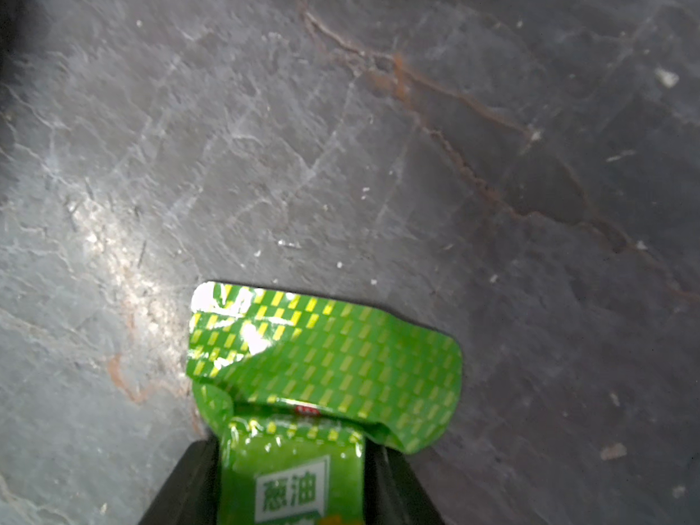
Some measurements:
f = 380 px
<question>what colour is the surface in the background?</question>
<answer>The surface is mostly dark grey.</answer>
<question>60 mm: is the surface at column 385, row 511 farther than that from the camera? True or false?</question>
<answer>true</answer>
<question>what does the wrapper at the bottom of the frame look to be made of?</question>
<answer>It looks like shiny plastic film.</answer>
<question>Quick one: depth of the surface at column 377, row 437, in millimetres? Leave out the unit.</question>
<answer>87</answer>
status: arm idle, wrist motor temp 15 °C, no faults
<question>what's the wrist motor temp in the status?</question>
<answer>15 °C</answer>
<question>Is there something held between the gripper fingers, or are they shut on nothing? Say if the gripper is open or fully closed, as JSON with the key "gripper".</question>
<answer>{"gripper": "open"}</answer>
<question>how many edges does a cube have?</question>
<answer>A cube has 12 edges.</answer>
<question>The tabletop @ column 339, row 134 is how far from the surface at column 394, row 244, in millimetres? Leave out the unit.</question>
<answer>30</answer>
